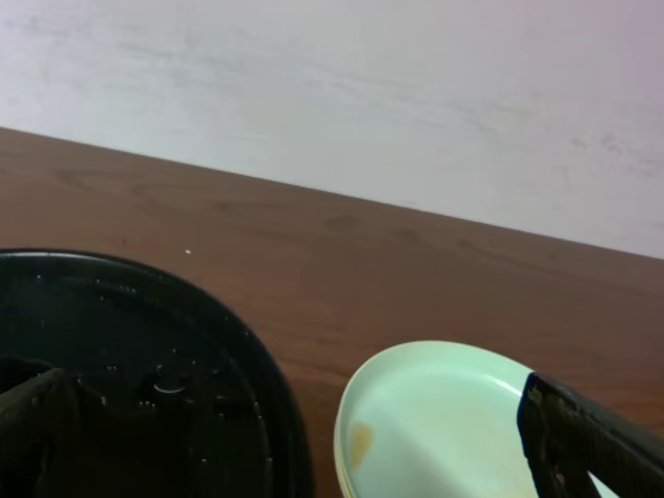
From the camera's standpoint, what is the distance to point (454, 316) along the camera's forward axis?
0.426 meters

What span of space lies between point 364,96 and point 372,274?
23.0 cm

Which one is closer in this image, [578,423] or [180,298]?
[578,423]

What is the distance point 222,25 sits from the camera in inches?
20.25

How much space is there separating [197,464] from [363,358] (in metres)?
0.150

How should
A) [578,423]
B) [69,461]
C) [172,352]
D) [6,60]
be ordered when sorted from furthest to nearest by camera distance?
[6,60] > [172,352] > [69,461] > [578,423]

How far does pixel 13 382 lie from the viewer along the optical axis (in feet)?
0.846

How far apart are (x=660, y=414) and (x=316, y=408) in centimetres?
27.6

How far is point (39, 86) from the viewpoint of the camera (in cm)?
55.7

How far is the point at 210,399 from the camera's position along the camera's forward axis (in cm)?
28.2

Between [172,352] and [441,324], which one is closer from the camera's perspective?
[172,352]

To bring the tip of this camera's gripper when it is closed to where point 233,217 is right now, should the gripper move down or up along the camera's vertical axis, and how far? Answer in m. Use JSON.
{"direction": "up", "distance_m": 0.070}

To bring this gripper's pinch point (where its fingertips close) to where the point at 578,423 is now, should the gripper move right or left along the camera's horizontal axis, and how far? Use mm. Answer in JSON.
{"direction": "right", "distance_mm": 51}

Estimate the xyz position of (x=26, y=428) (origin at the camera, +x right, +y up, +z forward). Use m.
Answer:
(-0.054, -0.032, 0.075)

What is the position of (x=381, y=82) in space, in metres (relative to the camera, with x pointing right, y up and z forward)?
(0.057, 0.199, 0.541)

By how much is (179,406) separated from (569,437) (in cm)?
24.2

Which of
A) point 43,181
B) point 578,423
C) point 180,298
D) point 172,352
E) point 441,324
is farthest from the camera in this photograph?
point 43,181

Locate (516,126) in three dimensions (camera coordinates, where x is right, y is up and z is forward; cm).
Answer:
(22.2, 14.9, 56.3)

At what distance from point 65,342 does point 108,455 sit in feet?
0.320

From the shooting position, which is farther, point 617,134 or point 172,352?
point 617,134

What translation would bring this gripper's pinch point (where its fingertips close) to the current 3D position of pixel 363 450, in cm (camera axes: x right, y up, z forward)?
(2.7, -8.8, 18.1)

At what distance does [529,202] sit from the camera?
0.612 metres

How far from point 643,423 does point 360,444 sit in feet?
0.761

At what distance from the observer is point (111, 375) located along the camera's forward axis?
280mm

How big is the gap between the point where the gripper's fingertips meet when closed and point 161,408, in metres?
0.208

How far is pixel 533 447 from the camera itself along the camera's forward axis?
0.311 feet

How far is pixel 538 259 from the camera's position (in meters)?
0.570
